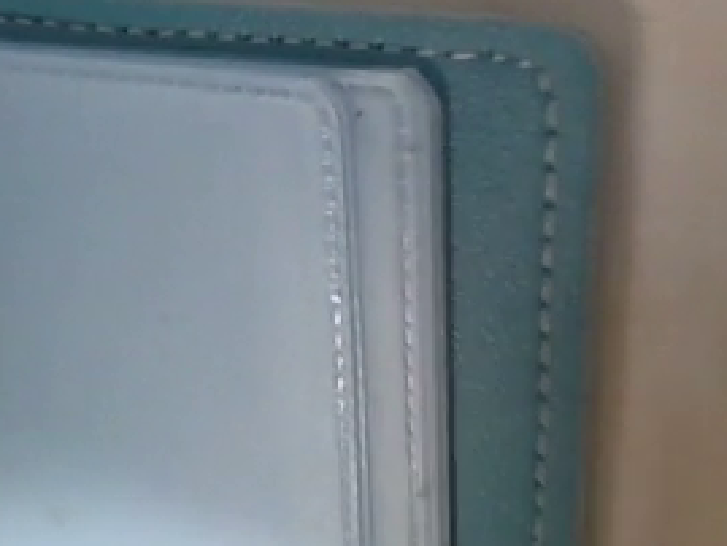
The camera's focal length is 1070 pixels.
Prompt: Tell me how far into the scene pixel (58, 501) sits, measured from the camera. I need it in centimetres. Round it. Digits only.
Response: 12

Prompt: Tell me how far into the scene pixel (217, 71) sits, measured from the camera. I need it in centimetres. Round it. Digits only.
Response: 9

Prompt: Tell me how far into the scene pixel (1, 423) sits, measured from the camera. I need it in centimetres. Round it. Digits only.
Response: 12

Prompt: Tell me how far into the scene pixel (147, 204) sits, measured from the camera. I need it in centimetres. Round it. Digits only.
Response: 10

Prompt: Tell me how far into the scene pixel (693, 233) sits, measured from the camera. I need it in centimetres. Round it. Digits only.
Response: 9

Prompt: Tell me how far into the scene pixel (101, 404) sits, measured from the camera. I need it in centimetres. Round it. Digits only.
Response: 11

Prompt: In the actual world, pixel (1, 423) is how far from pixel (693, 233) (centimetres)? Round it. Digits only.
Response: 7

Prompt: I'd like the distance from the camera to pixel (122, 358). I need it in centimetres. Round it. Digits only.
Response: 11

